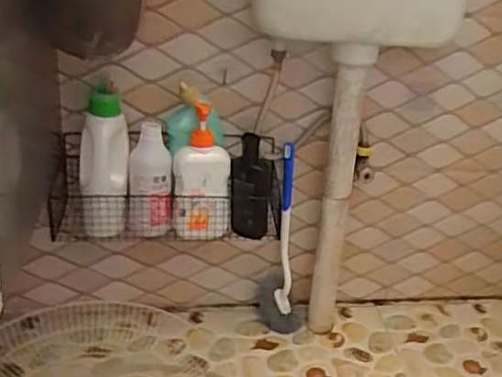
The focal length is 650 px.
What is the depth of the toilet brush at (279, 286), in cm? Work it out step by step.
Edge pixels: (284, 144), (291, 333)
Real span across the view ≈ 34.7 cm
Span in pixels = √((291 − 284)² + (333 − 144)²) = 189 px
Distance from the camera = focal length × real span ÷ span in pixels = 650 × 34.7 ÷ 189 = 119.3 cm
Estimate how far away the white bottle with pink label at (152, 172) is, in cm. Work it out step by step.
Edge pixels: (150, 120), (149, 237)
Real span across the view ≈ 18.7 cm
Span in pixels = √((150 − 149)² + (237 − 120)²) = 117 px
Distance from the camera = focal length × real span ÷ span in pixels = 650 × 18.7 ÷ 117 = 103.9 cm
